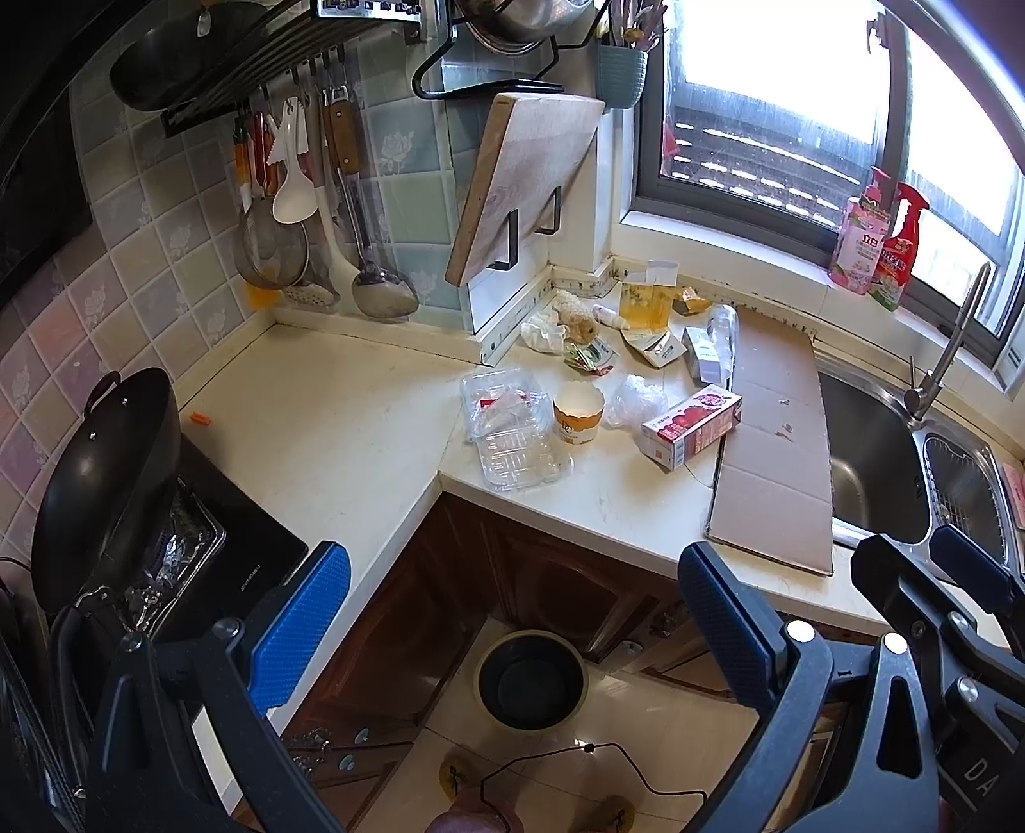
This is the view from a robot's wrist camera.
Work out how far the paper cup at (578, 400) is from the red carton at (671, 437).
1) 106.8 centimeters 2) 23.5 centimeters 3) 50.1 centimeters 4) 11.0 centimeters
4
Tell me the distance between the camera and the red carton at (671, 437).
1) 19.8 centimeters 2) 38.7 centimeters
2
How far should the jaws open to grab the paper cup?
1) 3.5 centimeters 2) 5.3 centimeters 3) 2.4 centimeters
2
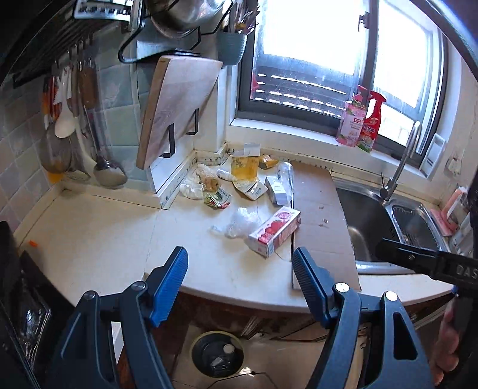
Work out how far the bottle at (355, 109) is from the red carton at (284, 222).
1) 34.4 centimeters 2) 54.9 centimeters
2
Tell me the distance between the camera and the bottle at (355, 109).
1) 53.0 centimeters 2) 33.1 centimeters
1
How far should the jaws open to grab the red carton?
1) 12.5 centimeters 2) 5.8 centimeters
2
